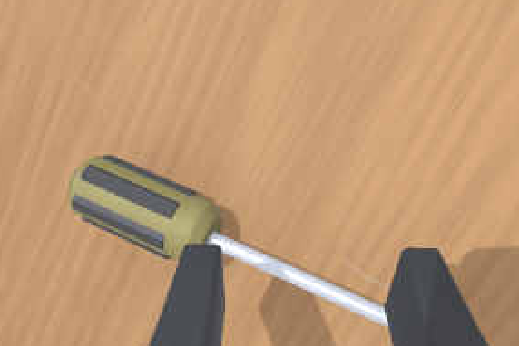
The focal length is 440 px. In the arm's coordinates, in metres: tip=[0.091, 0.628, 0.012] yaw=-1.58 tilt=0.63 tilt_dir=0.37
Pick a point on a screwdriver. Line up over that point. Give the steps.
Screwdriver: pixel (178, 223)
Going straight down, the gripper lands at: (325, 250)
Offset right in the image ≈ -0.038 m
Offset up in the image ≈ 0.009 m
Image right, in the arm's axes = (cos(yaw), sin(yaw)) = (cos(-1.58), sin(-1.58)) = (-0.009, -1.000)
Image up, in the arm's axes = (-sin(yaw), cos(yaw)) = (1.000, -0.009)
Move = offset right · image right + offset up · image up = -0.038 · (-0.009, -1.000) + 0.009 · (1.000, -0.009) = (0.009, 0.038) m
Target = tip + move = (0.091, 0.628) + (0.009, 0.038) = (0.100, 0.666) m
Distance to move = √(0.009² + 0.038²) = 0.039 m
Already lined up (within 0.02 m)? 0.039 ≥ 0.02, so no
